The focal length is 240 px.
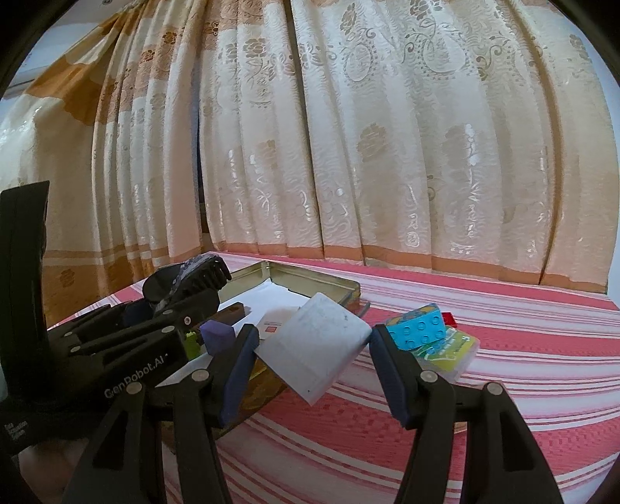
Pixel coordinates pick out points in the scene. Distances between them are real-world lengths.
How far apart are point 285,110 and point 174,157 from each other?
33.9 centimetres

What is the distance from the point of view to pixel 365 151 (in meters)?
0.444

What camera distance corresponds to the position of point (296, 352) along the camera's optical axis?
0.333ft

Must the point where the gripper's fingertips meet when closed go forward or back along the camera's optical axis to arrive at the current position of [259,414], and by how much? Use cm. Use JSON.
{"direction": "forward", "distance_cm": 4.8}

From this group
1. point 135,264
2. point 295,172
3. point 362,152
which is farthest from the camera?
point 135,264

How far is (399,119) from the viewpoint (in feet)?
1.180

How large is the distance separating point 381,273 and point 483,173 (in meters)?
0.288

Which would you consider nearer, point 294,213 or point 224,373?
point 224,373

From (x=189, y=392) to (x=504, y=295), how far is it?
463 mm

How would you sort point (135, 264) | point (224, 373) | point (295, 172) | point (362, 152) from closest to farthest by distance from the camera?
point (224, 373), point (362, 152), point (295, 172), point (135, 264)

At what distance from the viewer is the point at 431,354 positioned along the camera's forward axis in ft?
0.655

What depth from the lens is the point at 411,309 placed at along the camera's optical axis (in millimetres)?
330

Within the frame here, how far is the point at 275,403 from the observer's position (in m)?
0.191

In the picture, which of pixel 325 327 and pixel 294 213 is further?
pixel 294 213

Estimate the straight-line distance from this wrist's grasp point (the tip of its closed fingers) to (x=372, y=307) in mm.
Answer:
236

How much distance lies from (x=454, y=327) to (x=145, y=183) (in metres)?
0.944

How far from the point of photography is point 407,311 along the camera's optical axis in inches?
12.83

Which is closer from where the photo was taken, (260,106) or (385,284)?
(385,284)

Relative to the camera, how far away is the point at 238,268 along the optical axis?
0.551 meters

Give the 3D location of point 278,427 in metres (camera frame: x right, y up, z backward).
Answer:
(-0.029, -0.133, -0.164)

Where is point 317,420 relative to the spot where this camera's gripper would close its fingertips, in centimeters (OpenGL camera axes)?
(0.2, -9.3, -4.2)

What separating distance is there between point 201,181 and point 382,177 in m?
0.550

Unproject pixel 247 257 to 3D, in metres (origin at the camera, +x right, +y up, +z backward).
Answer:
(-0.176, 0.025, -0.619)

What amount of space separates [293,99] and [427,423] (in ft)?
1.806

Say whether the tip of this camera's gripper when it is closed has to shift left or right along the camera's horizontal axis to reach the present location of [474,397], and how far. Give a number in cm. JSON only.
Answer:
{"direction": "right", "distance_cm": 5.6}

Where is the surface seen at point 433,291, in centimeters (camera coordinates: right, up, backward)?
(20.9, -4.2, -37.3)

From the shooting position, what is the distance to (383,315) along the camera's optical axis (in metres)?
0.321
